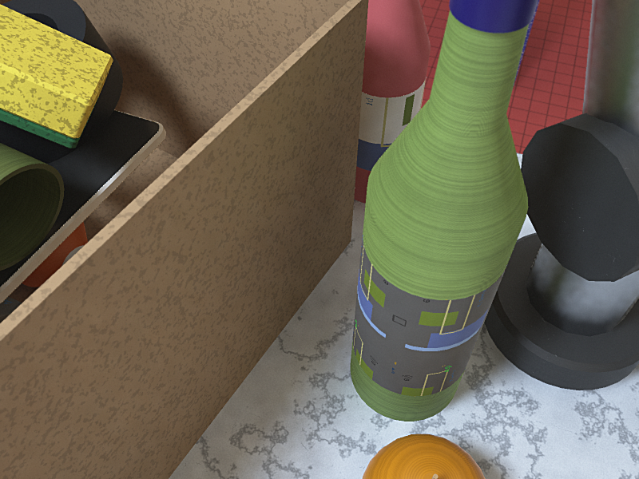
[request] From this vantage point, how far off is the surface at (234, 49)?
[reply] approximately 44cm
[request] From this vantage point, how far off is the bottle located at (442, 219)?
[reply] approximately 28cm
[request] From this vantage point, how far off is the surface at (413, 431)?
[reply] approximately 43cm
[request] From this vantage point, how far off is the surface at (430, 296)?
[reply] approximately 32cm
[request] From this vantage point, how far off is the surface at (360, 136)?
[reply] approximately 50cm
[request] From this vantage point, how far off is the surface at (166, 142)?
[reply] approximately 57cm
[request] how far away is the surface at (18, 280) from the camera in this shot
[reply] approximately 37cm
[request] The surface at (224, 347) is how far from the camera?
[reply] approximately 40cm
